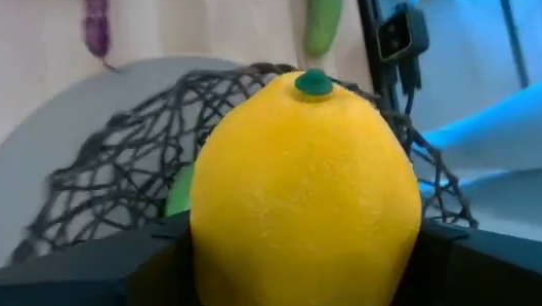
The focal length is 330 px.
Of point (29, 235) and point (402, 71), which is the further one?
point (402, 71)

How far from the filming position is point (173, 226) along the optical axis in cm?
7.4

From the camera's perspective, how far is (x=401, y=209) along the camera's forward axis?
2.83 inches

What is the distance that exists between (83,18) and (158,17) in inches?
2.57

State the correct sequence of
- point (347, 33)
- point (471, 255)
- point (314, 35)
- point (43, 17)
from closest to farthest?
1. point (471, 255)
2. point (43, 17)
3. point (314, 35)
4. point (347, 33)

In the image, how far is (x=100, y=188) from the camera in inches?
10.47

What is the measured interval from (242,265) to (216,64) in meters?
0.285

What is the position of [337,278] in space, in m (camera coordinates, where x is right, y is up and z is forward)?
(0.014, -0.026, 0.068)

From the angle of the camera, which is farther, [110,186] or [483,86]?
[483,86]

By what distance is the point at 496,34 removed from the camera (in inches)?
71.69

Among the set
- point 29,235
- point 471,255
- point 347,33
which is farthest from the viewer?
point 347,33

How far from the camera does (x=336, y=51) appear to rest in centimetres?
39.2

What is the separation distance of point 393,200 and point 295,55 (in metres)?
0.318

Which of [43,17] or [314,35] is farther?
[314,35]

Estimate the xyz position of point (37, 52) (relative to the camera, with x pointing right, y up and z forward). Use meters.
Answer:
(-0.196, 0.084, 0.267)

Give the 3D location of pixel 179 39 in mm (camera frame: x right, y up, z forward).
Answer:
(-88, 109, 318)

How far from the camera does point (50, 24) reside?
0.904 ft

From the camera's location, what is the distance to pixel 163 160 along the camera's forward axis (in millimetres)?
290

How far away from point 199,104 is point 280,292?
10.42 inches

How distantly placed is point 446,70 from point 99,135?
66.22 inches

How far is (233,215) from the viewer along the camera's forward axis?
68mm

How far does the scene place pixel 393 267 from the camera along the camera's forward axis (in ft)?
0.242

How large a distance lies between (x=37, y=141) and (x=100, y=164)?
2.02 inches
